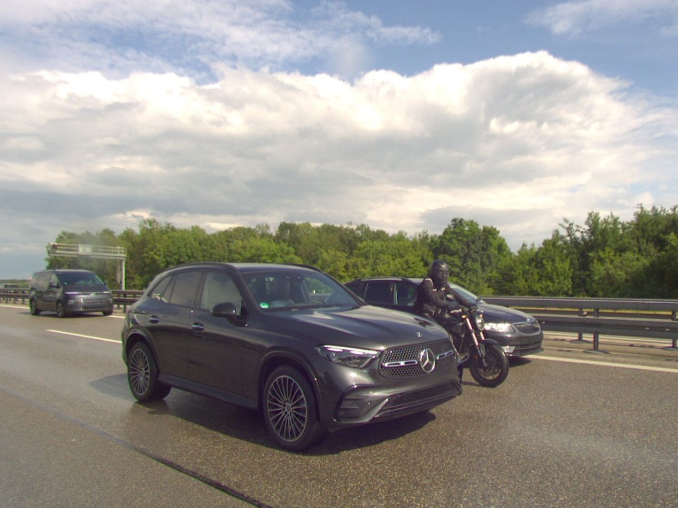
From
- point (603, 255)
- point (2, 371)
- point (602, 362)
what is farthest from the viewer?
point (603, 255)

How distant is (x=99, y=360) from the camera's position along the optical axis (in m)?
10.5

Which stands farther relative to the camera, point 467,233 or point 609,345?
point 467,233

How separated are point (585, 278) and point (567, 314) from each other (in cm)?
4427

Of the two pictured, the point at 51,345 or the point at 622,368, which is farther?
the point at 51,345

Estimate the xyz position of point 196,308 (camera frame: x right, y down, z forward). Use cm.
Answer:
(-167, 63, 649)

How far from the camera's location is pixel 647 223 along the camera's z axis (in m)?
53.7

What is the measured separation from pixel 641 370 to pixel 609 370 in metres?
0.47

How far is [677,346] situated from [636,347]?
78 cm

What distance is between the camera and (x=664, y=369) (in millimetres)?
7888

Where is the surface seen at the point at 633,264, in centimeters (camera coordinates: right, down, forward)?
(2051, 69, 3538)

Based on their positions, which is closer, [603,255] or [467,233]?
[603,255]

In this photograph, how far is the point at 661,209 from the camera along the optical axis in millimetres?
59342

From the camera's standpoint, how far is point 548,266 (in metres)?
55.0

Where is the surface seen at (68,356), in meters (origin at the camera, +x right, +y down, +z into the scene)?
(-5.27, 1.98, 10.92)

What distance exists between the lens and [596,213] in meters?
55.7

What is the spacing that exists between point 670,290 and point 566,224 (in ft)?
80.6

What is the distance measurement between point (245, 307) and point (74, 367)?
15.6 feet

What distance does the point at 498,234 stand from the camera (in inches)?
2852

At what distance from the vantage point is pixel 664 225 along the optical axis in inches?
2036

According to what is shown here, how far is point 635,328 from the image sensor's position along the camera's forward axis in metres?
9.32

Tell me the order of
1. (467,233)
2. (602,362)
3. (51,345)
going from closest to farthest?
(602,362) → (51,345) → (467,233)

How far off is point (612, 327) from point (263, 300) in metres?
6.67
